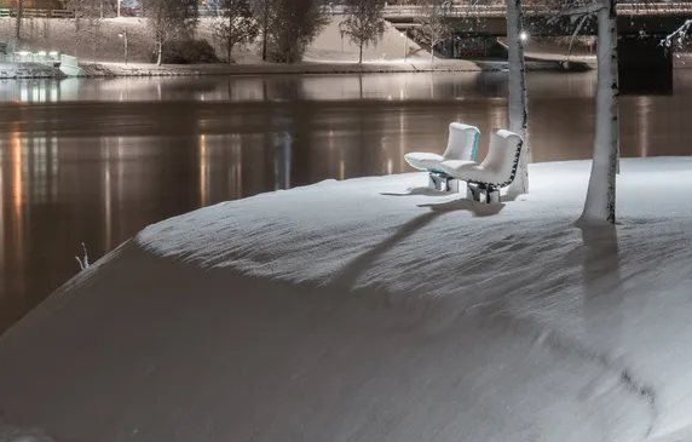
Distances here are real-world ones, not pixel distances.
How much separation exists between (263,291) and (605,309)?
14.6 ft

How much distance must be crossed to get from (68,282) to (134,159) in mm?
24066

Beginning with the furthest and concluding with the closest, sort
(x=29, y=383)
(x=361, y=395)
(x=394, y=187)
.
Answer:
(x=394, y=187) → (x=29, y=383) → (x=361, y=395)

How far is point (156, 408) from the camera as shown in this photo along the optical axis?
631 inches

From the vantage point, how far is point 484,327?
14.9 meters

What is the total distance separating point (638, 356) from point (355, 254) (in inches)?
222

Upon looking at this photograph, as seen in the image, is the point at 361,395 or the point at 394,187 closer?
the point at 361,395

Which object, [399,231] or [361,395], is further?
[399,231]

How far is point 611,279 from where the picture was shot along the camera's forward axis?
51.8 feet

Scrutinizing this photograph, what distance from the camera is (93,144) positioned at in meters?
50.8

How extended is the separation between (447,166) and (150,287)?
5596 mm

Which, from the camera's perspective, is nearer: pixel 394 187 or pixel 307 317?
pixel 307 317

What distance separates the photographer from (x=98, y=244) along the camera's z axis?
28.4m

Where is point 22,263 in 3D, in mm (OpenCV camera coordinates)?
(-5582, 728, 26285)

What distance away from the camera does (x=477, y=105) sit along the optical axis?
75.9 metres

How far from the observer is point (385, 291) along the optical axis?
16345mm

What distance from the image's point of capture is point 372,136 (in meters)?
54.2

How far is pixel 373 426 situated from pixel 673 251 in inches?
177

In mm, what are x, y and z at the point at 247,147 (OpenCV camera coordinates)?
(-3199, -2389, 49845)

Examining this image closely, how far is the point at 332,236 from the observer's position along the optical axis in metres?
19.5

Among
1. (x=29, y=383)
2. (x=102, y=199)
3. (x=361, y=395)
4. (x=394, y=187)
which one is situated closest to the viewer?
(x=361, y=395)

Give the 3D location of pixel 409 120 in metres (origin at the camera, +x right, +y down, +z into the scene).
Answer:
(2.58, -4.09, 63.24)

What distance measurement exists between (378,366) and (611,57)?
19.6ft
